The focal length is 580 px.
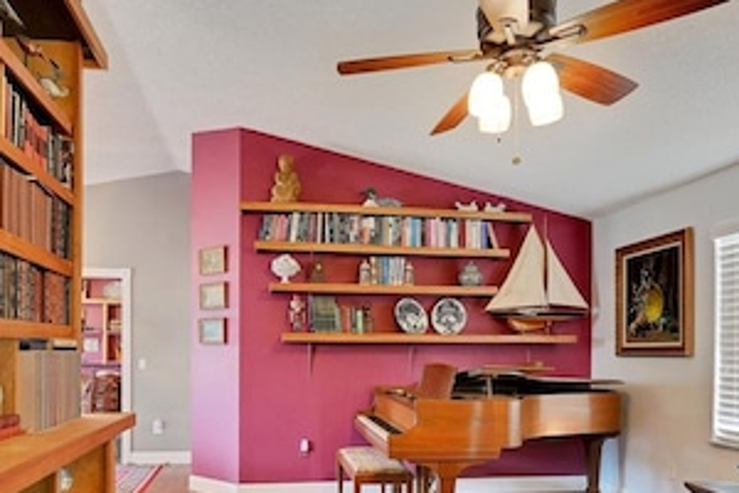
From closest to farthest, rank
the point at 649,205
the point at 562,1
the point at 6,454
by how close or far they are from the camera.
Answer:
the point at 6,454 → the point at 562,1 → the point at 649,205

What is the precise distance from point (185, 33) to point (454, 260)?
2.48 m

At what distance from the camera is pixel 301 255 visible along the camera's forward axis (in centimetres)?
439

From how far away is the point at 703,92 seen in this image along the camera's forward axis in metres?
2.93

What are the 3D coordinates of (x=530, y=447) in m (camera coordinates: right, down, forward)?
(1.27, 1.63, 4.48)

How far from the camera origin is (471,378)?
379 cm

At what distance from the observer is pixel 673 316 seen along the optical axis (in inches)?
154

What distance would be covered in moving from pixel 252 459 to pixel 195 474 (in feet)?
1.89

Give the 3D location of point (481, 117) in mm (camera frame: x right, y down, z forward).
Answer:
(383, -420, 2203)

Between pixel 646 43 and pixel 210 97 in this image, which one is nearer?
pixel 646 43

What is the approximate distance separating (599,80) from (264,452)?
3.22m

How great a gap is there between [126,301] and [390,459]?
354 cm

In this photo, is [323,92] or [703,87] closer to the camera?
[703,87]

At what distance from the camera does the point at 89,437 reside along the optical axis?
6.08 ft

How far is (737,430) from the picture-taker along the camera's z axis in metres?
3.35

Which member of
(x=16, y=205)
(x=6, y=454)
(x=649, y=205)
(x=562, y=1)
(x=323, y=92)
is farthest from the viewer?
(x=649, y=205)

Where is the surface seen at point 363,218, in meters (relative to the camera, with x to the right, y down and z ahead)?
(-0.07, -0.15, 4.46)

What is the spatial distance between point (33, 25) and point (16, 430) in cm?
150

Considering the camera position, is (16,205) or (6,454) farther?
(16,205)

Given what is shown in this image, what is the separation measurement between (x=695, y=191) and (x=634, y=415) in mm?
1567

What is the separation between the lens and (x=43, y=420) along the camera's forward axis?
1880mm

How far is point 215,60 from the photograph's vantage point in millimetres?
3438

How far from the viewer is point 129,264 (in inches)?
228
